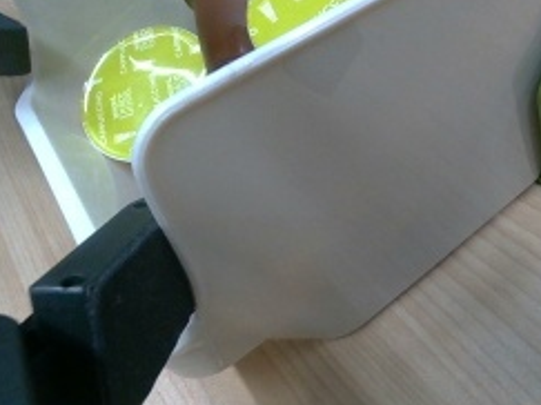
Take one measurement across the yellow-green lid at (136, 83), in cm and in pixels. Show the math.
Real size ≈ 5.2 cm
Edges: (89, 138), (184, 29)
Apparent size = √((184 − 89)² + (138 − 29)²) = 145 px
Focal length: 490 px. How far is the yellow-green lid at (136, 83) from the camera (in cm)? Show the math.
Distance = focal length × real size / apparent size = 490 × 5.2 / 145 = 17.6 cm
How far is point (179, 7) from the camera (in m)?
0.190
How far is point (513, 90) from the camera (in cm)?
12.9
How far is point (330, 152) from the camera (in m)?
0.086
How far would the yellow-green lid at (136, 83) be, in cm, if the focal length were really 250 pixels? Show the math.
Distance = focal length × real size / apparent size = 250 × 5.2 / 145 = 9.0 cm
